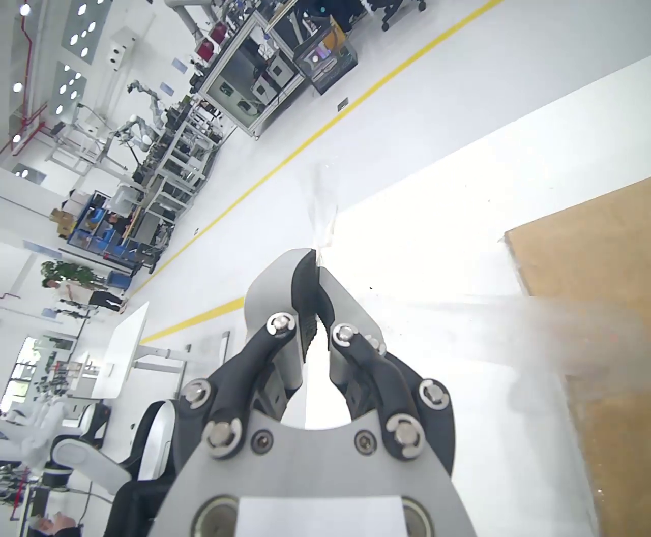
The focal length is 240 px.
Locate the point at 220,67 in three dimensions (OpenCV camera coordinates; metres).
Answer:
(-1.069, -2.254, 2.568)

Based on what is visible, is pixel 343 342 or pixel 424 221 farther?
pixel 424 221

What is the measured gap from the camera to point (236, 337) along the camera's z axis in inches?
72.58

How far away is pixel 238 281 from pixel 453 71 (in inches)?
83.83

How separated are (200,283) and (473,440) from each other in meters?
2.826

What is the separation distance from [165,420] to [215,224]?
224.3cm

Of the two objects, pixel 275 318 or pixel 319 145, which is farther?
pixel 319 145

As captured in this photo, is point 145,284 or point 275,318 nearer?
point 275,318

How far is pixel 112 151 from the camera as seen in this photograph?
4.076 m

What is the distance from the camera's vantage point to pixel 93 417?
8.916ft

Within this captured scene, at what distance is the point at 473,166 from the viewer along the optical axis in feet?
1.394

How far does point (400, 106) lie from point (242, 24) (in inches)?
78.75

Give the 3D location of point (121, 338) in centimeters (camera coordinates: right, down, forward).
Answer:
(-138.1, 48.0, 164.9)

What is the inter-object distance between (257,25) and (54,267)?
527.8cm

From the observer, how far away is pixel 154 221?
420.4 cm

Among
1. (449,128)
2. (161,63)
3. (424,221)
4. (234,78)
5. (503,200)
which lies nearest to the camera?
(503,200)

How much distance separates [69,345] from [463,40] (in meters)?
7.335

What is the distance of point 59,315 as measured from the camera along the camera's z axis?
4.493 meters

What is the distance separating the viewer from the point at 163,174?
153.15 inches

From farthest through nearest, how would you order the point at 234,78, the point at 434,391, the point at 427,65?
the point at 234,78, the point at 427,65, the point at 434,391

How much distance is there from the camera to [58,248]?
416.2cm

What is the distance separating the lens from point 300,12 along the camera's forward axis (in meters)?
2.123

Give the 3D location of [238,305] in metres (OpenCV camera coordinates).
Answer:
(-0.652, 0.289, 2.003)
